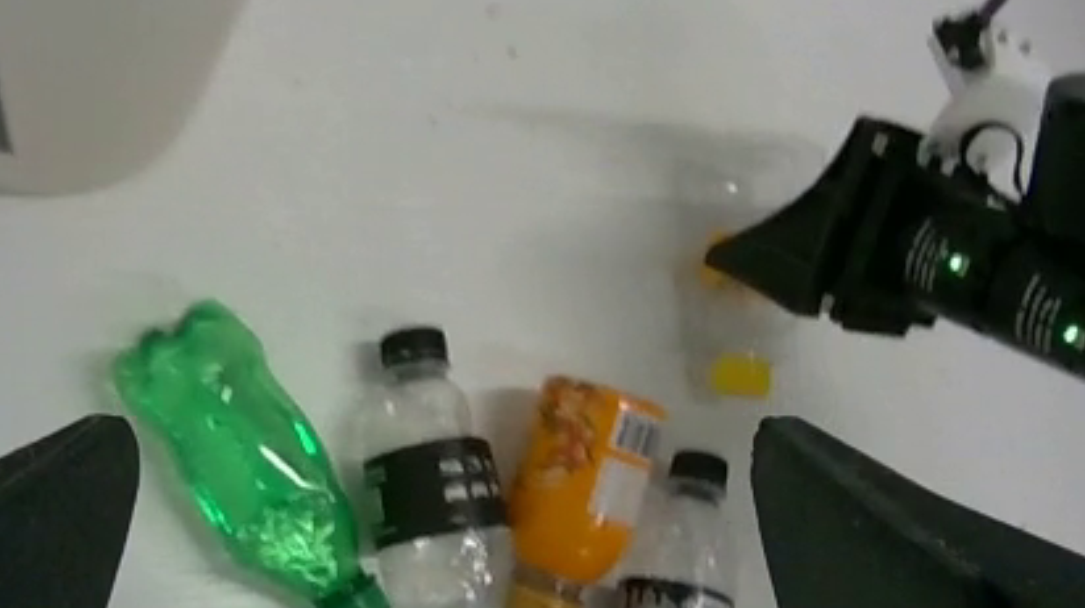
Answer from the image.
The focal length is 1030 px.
Using pixel coordinates with the origin at the top-left corner, does the orange bottle at [575, 496] have a larger x value than the green bottle at [254, 467]?
yes
To shift a digital zoom from framing the green bottle at [254, 467] to framing the orange bottle at [575, 496], which horizontal direction must the view pan in the image, left or right?
right
